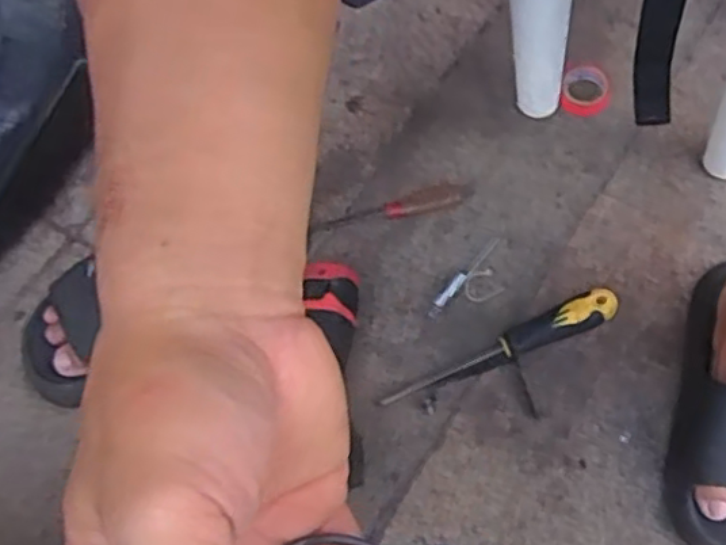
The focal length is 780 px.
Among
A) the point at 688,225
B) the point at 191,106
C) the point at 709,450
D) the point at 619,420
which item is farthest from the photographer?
the point at 688,225

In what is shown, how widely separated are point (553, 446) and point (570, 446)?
0.050 feet

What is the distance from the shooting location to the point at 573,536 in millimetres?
617

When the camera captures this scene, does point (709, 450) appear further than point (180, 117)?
Yes

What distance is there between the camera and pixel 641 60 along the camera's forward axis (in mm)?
598

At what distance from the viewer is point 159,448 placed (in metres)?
0.200

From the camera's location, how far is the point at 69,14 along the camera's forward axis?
0.915 m

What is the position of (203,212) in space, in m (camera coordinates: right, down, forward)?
(-0.042, -0.016, 0.237)

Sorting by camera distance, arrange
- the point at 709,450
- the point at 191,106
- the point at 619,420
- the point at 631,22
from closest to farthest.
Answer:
the point at 191,106, the point at 709,450, the point at 619,420, the point at 631,22

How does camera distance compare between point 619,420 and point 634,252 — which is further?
point 634,252

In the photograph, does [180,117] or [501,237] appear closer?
[180,117]

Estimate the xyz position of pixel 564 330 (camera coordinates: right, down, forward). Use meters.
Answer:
(0.179, 0.051, 0.672)

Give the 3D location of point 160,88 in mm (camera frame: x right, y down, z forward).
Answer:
(-55, -52, 248)

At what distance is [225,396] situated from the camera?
21.0 centimetres

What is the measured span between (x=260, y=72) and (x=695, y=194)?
582 mm

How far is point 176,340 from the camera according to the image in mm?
218

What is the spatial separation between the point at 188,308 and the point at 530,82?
22.85 inches

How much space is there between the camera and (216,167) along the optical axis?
0.794ft

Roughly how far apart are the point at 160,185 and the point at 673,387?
0.535 m

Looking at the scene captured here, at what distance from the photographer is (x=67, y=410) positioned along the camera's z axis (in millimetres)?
763

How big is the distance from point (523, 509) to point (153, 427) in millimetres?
482

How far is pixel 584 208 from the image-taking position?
73.6 centimetres

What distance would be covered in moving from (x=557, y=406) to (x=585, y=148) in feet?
0.865
